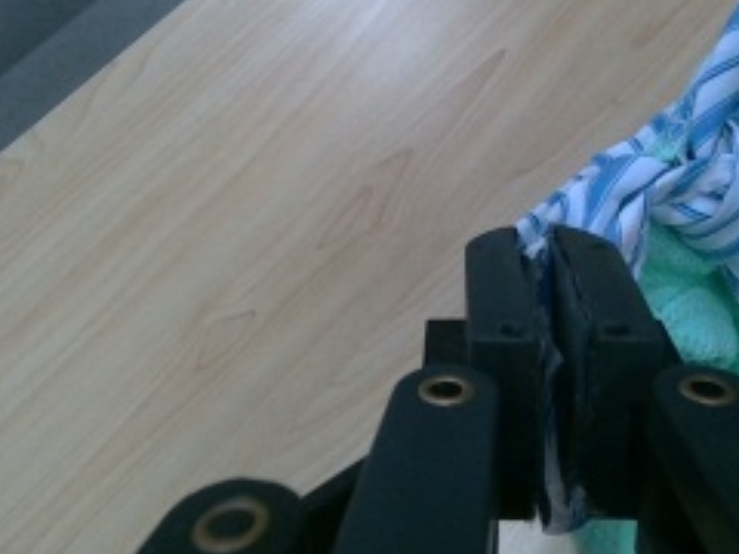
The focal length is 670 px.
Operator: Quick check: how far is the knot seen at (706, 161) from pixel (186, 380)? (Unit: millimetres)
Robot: About 227 millimetres
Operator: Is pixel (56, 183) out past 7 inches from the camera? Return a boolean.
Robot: True
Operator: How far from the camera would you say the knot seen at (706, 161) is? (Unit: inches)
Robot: About 4.0 inches
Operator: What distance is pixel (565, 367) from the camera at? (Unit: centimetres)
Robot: About 8.5 centimetres
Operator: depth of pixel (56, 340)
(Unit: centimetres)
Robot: About 30.9 centimetres
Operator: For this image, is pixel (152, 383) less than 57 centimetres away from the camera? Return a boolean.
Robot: True
